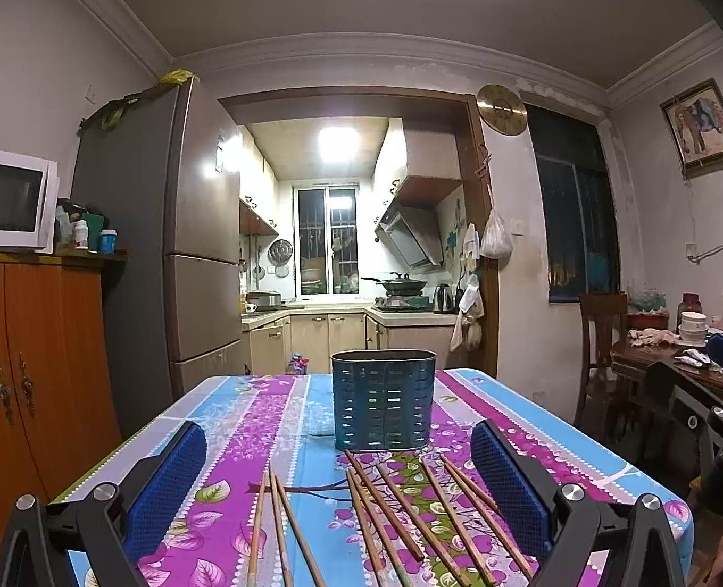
**Tell me whether the surface at (119, 391) is closer to the camera than the surface at (317, 109). (Y/N)**
Y

**What's the straight distance from the surface at (537, 350) over to the surface at (282, 249)? No need to be exact. Don't use digits.**
two hundred ninety-two centimetres

**How far off is the surface at (119, 391) from the surface at (317, 109)? No need to be exact. Don't use digits.**
one hundred eighty centimetres

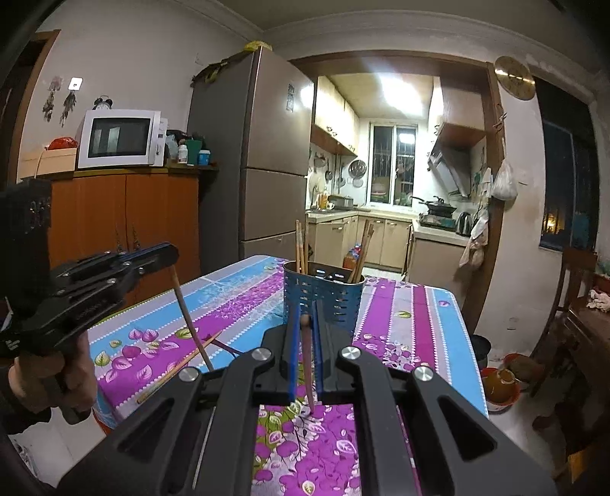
**Tell me whether the surface at (349, 116) is closer to the camera than the surface at (384, 62). (Y/N)**
N

**What's the straight distance from the surface at (349, 116) over to the surface at (479, 134)? No need to be exact. Don't use digits.**
one hundred ninety-five centimetres

**How far off is the surface at (153, 118) from the surface at (106, 268)? No need to be exact. Don't use digits.**
ninety centimetres

